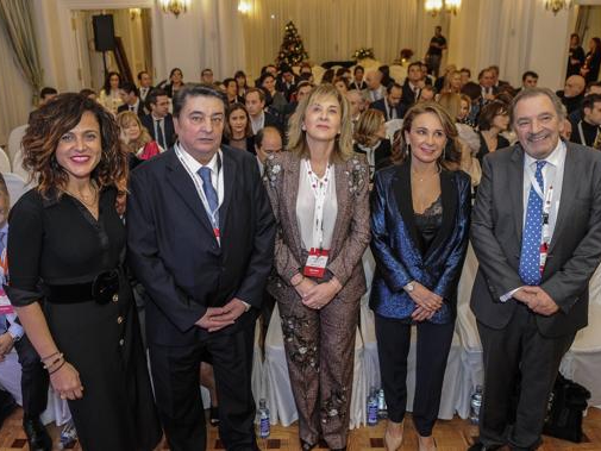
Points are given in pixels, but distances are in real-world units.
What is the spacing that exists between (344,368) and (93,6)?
9.40 meters

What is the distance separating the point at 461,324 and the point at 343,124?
4.55ft

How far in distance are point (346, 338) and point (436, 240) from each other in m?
0.61

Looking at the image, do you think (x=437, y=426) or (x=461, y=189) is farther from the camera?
(x=437, y=426)

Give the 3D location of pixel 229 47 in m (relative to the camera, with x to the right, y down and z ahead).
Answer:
(-1.53, -3.82, 12.09)

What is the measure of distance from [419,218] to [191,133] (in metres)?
1.07

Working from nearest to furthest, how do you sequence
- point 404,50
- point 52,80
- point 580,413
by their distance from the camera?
1. point 580,413
2. point 52,80
3. point 404,50

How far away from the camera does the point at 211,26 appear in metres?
11.0

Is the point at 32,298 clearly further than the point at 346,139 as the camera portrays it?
No

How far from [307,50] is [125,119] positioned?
15.5m

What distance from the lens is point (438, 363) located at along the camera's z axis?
2711mm

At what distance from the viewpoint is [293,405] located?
309 centimetres

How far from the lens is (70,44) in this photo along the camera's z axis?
10.1 m

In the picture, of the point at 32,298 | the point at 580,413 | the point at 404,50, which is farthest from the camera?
the point at 404,50

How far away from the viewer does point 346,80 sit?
33.8ft

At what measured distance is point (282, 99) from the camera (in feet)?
29.9

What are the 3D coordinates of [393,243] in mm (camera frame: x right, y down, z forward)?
(425, 82, 2593)

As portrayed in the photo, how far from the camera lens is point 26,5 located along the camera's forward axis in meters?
9.10

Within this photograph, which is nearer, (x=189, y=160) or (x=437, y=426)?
(x=189, y=160)

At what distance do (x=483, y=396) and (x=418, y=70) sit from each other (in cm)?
729

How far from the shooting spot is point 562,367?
3067mm

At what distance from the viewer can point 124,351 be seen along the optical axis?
2273 millimetres

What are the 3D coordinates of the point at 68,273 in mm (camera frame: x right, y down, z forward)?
(-834, 171, 2031)
